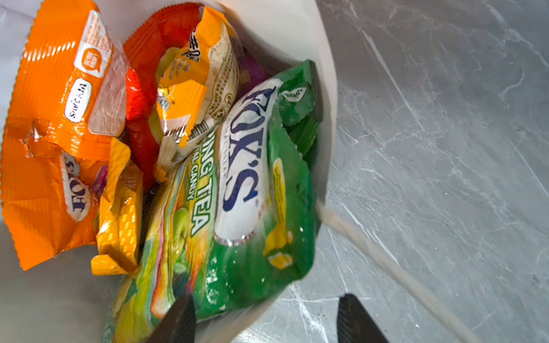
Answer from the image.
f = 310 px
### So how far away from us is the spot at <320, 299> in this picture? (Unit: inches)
Its depth is about 13.4 in.

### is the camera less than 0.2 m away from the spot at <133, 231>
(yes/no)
yes

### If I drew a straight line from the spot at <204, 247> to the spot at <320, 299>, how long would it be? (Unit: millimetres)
Straight line: 246 mm.

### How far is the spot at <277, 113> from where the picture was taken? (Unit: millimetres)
The spot at <277, 113> sits about 124 mm away.

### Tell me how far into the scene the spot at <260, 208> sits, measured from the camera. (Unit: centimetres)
The spot at <260, 208> sits about 11.1 cm away.

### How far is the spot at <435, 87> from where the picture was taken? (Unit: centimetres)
Estimated at 34.0 cm.

